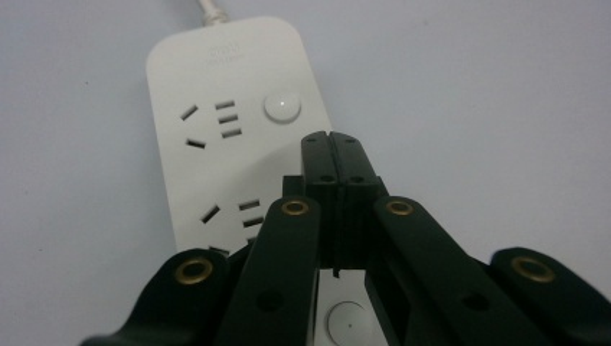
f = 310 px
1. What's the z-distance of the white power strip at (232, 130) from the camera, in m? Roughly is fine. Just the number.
0.12
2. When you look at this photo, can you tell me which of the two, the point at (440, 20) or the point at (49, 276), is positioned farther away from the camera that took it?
point at (440, 20)
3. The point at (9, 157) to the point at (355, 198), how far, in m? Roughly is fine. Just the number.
0.17
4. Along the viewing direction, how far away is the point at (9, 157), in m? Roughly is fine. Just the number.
0.15
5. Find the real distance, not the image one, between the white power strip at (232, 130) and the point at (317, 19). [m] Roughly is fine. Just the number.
0.10
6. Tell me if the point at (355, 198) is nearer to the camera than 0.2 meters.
Yes.
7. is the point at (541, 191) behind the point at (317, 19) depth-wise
No.
